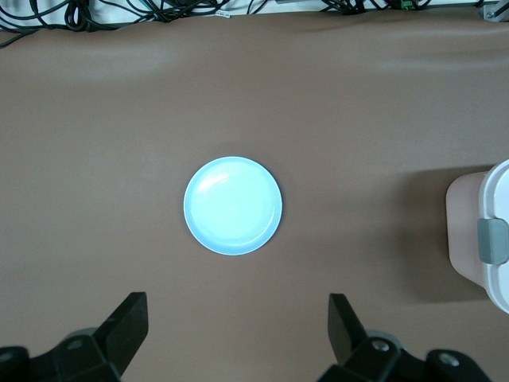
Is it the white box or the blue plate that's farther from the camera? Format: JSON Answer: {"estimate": "blue plate"}
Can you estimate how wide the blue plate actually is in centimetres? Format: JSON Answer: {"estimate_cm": 19}
